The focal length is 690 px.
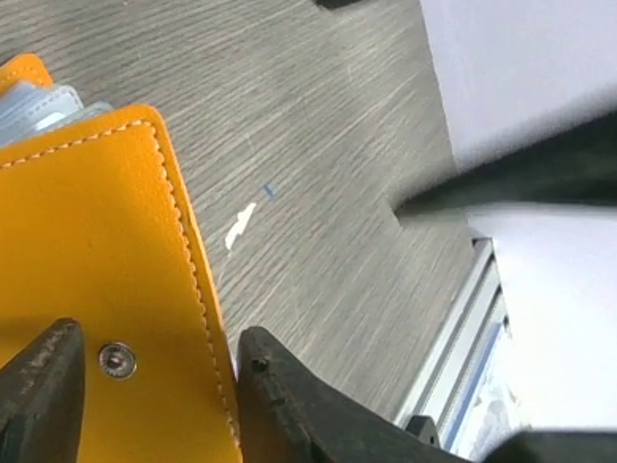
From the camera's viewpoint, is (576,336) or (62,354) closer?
(62,354)

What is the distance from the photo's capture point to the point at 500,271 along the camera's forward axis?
602 millimetres

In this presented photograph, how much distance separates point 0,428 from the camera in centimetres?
7.9

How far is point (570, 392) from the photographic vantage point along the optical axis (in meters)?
0.626

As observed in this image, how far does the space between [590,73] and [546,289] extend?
17.8 cm

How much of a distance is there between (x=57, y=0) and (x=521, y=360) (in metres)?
0.532

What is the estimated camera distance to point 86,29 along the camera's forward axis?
20.8cm

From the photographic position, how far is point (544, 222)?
0.570 metres

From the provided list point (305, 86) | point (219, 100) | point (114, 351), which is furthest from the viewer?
point (305, 86)

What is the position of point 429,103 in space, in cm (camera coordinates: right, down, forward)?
(7.7, -8.5, 48.9)

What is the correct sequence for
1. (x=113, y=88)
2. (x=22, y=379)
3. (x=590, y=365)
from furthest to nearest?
1. (x=590, y=365)
2. (x=113, y=88)
3. (x=22, y=379)

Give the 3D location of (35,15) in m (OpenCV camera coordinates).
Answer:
(-0.079, -0.063, 0.190)

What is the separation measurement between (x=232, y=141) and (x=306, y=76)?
78 mm

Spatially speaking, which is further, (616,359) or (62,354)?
(616,359)

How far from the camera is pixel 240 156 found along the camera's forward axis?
0.279 meters

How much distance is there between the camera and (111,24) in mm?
218

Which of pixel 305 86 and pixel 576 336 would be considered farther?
pixel 576 336

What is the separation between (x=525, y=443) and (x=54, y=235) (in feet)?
0.368

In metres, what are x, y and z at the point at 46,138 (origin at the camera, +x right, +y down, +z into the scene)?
(-0.050, -0.018, 0.126)

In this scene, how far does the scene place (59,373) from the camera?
4.33 inches

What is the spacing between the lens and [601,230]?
55.5 cm

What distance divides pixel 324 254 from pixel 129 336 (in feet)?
0.663
